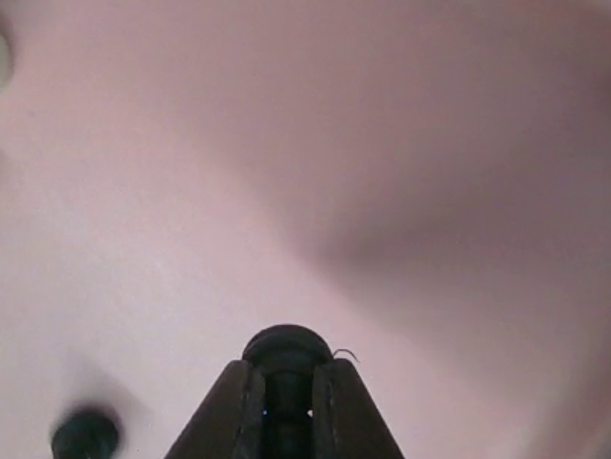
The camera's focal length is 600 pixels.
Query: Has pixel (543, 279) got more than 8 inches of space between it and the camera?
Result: No.
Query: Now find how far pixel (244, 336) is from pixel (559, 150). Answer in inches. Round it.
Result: 3 inches.
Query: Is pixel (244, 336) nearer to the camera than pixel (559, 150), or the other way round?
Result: Pixel (559, 150).
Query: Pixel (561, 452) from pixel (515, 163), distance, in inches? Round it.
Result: 2 inches.
